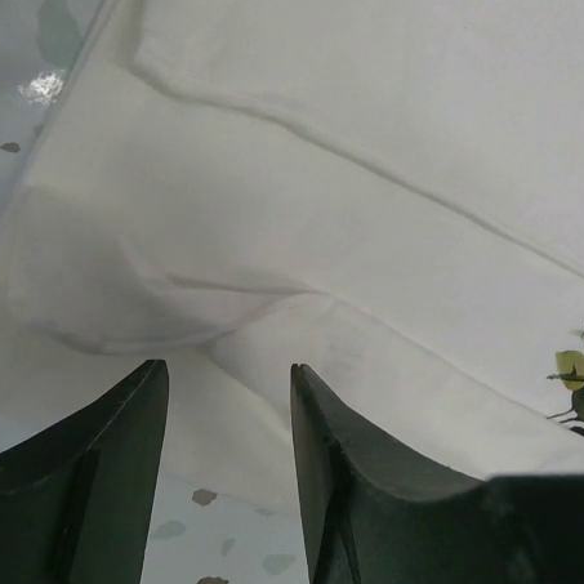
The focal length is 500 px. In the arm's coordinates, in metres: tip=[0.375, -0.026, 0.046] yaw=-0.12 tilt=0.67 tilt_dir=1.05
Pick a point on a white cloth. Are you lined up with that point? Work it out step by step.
White cloth: pixel (174, 222)
Going straight down, the gripper lands at: (203, 337)
Offset right in the picture: about -0.009 m
Offset up in the picture: about 0.041 m
Picture right, in the arm's axes = (cos(yaw), sin(yaw)) = (cos(-0.12), sin(-0.12)) = (0.993, -0.120)
Picture up, in the arm's axes = (-sin(yaw), cos(yaw)) = (0.120, 0.993)
Move = offset right * picture right + offset up * picture up = -0.009 * (0.993, -0.120) + 0.041 * (0.120, 0.993) = (-0.004, 0.042) m
Target = tip + move = (0.375, -0.026) + (-0.004, 0.042) = (0.371, 0.016) m
Distance to move = sqrt((-0.004)^2 + 0.042^2) = 0.042 m
Lined up (within 0.02 m)? 0.042 >= 0.02, so no
